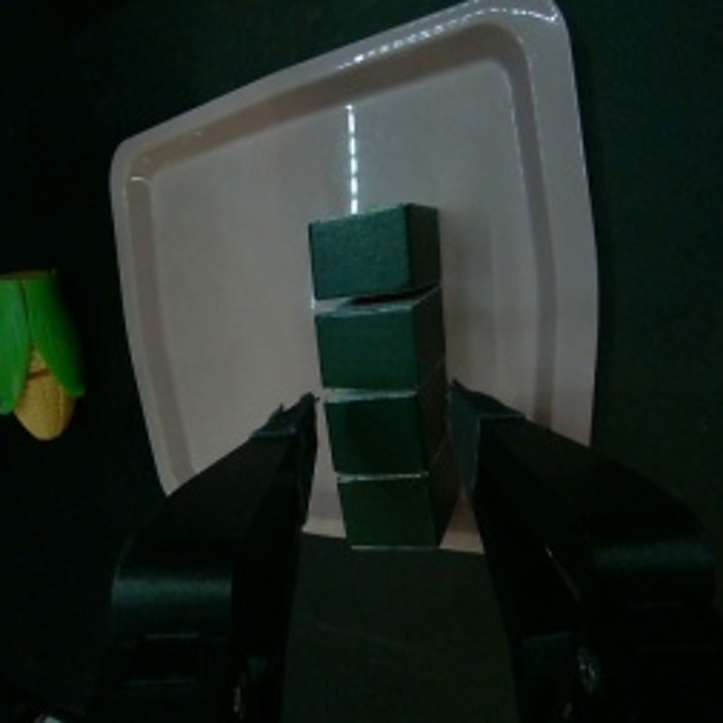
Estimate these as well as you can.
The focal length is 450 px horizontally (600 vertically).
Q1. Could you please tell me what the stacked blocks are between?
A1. The two gripper fingers.

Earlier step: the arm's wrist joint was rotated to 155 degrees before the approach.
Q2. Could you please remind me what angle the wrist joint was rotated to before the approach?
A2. 155 degrees.

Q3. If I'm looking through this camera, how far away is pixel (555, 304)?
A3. 157 mm

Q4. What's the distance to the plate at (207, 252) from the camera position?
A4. 225 mm

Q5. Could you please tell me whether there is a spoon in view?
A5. No, there isn't.

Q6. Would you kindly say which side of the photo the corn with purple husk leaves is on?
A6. It's on the left, but its leaves are green.

